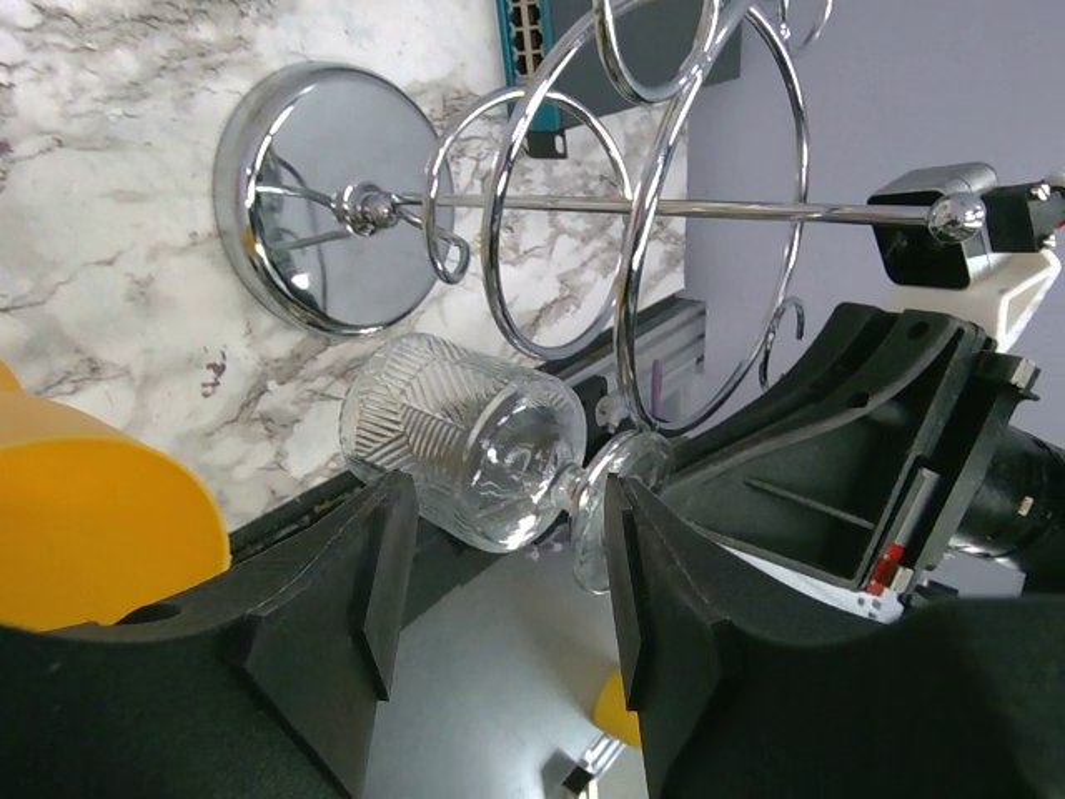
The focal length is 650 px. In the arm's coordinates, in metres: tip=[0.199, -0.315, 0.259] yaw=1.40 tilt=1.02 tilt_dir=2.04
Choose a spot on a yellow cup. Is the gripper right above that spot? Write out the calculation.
Yellow cup: at (112, 528)
Spot straight below the gripper: (93, 339)
Gap right in the image ≈ -0.052 m, after correcting for the viewing angle (in raw pixels, the point is right of the landing spot)
Gap up in the image ≈ -0.020 m
Image right, in the arm's axes = (cos(yaw), sin(yaw)) = (cos(1.40), sin(1.40)) = (0.170, 0.985)
Image up, in the arm's axes = (-sin(yaw), cos(yaw)) = (-0.985, 0.170)
Move = gap right · image right + gap up · image up = -0.052 · (0.170, 0.985) + (-0.020) · (-0.985, 0.170) = (0.011, -0.055) m
New position = tip + move = (0.199, -0.315) + (0.011, -0.055) = (0.210, -0.370) m
Distance to move = √(0.011² + (-0.055)²) = 0.056 m
Lined up (within 0.02 m)? 0.056 ≥ 0.02, so no
